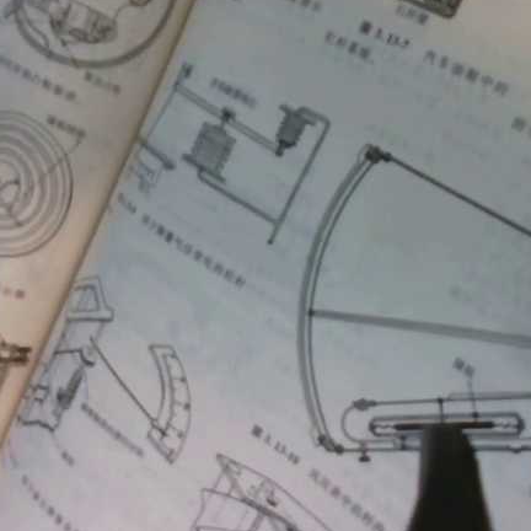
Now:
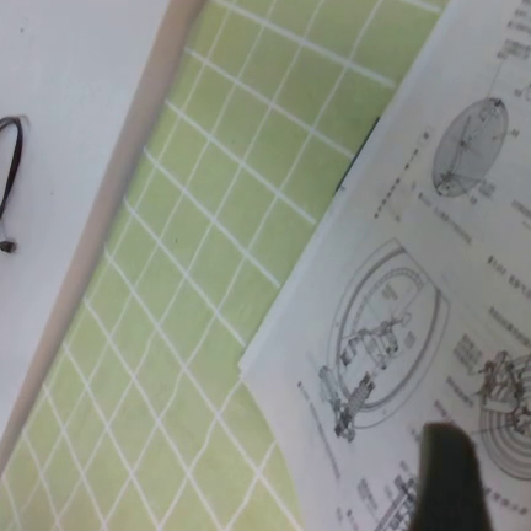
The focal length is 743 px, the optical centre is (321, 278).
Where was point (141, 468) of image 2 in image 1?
out of view
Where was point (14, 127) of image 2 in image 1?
out of view
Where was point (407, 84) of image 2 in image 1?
out of view
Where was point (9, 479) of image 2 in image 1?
out of view
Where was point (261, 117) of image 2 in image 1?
out of view
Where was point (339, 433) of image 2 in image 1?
out of view
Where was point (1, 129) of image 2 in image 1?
out of view
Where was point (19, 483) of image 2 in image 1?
out of view
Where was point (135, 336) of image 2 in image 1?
out of view
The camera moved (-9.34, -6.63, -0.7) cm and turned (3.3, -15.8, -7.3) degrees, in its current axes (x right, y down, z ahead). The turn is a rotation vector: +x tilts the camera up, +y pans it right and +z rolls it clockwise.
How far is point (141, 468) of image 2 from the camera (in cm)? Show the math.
Same point in image 1: out of view, so can't triangulate
Estimated depth ≈ 45.6 cm
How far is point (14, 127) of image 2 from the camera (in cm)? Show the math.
Same point in image 1: out of view, so can't triangulate
Estimated depth ≈ 74.2 cm
